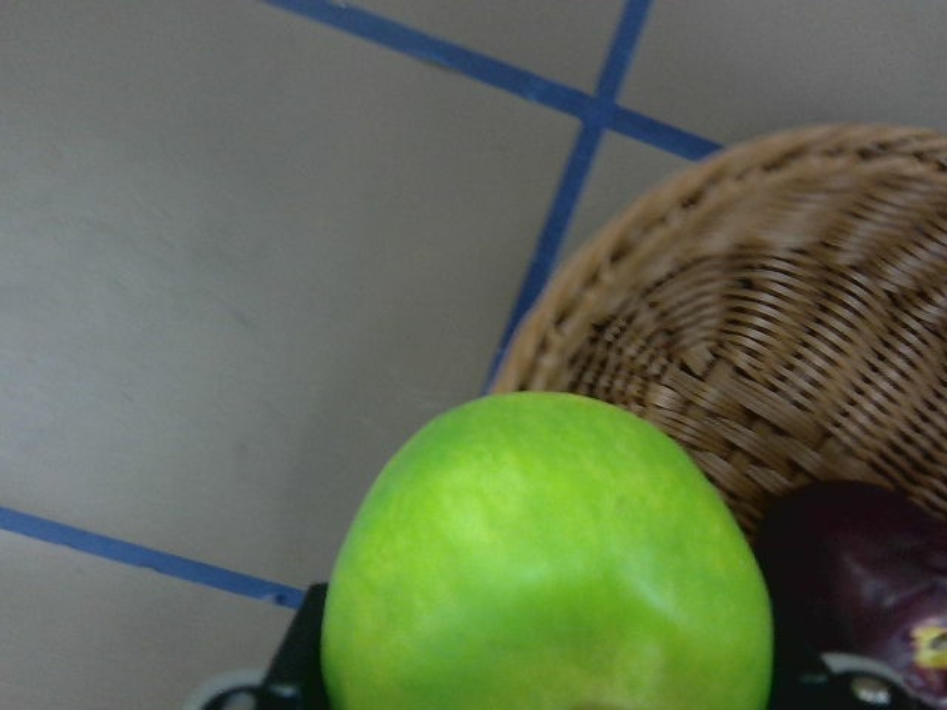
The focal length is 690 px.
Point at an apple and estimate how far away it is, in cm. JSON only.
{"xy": [540, 558], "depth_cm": 13.6}
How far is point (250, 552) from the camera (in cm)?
29.7
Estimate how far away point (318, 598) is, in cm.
14.1
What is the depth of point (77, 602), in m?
0.297
